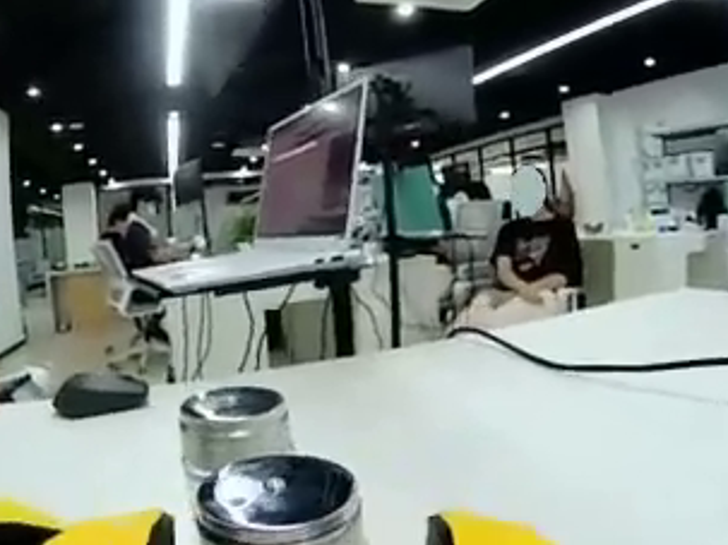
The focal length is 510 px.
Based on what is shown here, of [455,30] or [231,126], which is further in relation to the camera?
[231,126]

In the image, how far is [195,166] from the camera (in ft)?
13.814

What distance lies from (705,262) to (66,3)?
503.7 centimetres

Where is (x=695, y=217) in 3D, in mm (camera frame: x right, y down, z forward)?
(3592, -616, 4607)

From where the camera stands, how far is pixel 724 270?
3.259 m

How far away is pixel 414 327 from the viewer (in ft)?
7.131

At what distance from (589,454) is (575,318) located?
0.477m

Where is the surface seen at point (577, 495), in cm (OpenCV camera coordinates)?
(12.7, 12.6, 25.6)

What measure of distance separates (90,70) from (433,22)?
3.252 metres

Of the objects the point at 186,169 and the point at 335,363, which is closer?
the point at 335,363

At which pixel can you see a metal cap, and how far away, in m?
[277, 498], 0.119 m

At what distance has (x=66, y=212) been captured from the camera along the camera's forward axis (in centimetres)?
494.6

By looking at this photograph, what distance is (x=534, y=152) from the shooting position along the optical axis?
18.543 feet

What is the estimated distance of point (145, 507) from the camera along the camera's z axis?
26.5cm

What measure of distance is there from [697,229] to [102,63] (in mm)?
5362

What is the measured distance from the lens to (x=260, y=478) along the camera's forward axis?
0.129m

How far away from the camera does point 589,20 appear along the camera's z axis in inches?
146.56

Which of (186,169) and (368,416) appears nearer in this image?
(368,416)
